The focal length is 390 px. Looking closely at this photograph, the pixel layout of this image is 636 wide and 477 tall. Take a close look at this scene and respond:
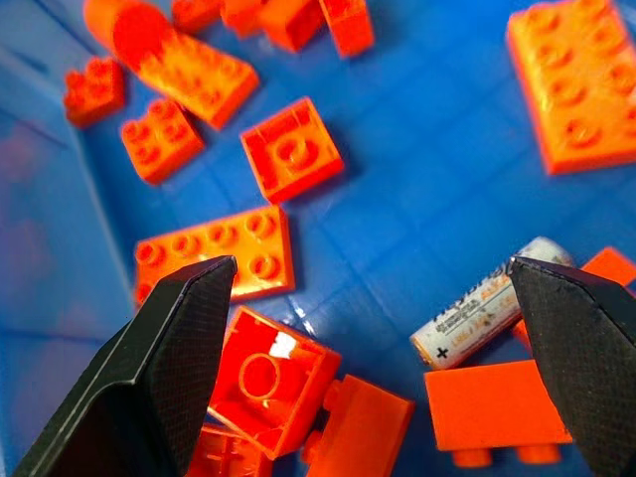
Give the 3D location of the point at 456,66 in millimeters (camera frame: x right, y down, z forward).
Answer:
(58, -70, 158)

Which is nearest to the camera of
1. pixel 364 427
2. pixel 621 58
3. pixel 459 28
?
pixel 364 427

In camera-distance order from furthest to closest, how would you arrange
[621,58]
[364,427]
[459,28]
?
[459,28] → [621,58] → [364,427]

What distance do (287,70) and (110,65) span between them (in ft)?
0.339

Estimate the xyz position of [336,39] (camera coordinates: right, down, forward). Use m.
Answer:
(0.010, -0.086, 0.169)

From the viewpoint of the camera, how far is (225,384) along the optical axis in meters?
0.122

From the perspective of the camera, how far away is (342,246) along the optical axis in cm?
14.6

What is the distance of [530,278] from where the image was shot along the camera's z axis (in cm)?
9.3

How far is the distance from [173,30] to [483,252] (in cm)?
18.8

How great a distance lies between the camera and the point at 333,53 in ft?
0.586

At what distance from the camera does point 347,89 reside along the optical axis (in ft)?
0.554

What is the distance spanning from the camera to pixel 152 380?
60mm

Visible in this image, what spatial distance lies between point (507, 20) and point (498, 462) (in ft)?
0.537

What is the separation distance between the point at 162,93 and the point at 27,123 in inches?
2.49

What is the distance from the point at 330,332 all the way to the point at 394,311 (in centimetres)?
2.3

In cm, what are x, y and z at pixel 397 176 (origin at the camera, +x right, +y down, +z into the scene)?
(3.2, -2.3, 15.0)

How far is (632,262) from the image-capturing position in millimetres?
117

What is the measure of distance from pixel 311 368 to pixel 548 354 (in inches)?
2.49

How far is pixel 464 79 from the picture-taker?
155 mm

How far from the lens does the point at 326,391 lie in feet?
0.400

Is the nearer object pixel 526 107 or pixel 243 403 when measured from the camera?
pixel 243 403

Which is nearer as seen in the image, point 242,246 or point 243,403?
point 243,403

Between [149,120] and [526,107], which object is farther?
[149,120]
